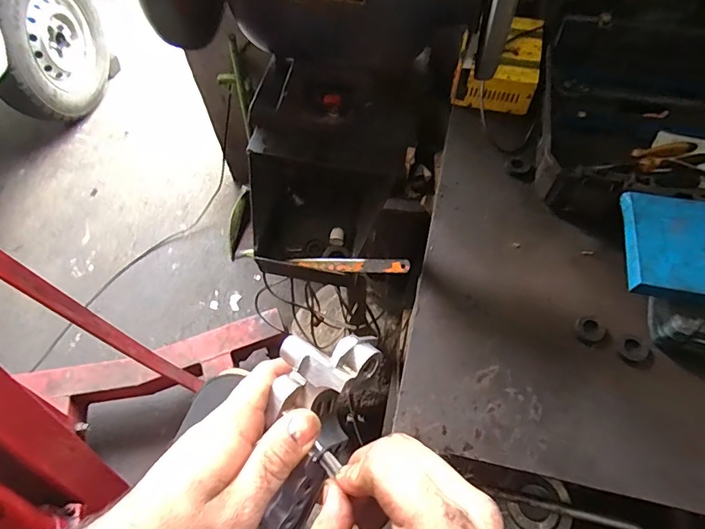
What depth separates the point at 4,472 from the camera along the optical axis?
820 millimetres

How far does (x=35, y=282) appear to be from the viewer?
73.7 centimetres

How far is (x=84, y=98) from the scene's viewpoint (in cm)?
240.7

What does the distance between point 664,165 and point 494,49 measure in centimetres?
55.8

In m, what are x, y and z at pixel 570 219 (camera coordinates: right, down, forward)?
(0.339, -0.070, 0.716)

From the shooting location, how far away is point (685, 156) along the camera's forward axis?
75.4 cm

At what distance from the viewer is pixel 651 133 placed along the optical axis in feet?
2.554

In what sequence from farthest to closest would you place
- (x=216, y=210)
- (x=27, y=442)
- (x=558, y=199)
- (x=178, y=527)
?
(x=216, y=210) → (x=27, y=442) → (x=558, y=199) → (x=178, y=527)

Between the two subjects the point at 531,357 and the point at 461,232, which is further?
the point at 461,232

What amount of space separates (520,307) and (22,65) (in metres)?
2.181

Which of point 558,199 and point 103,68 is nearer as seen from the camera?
point 558,199

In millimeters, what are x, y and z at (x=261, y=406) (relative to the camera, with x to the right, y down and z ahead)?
(-48, 75, 244)

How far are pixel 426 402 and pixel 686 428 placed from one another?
32.4 centimetres

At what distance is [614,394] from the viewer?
23.58 inches

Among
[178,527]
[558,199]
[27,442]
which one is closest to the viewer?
[178,527]

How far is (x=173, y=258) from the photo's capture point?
179.7 centimetres

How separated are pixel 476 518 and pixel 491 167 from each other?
672 mm

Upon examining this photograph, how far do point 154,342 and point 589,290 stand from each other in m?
1.462

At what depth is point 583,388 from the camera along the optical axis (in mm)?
603

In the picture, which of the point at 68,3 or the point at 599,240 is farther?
the point at 68,3

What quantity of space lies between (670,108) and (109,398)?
1513mm

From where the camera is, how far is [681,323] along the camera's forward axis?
1.913 feet

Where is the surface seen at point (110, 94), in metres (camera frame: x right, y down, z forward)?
(-1.311, -0.923, 2.494)
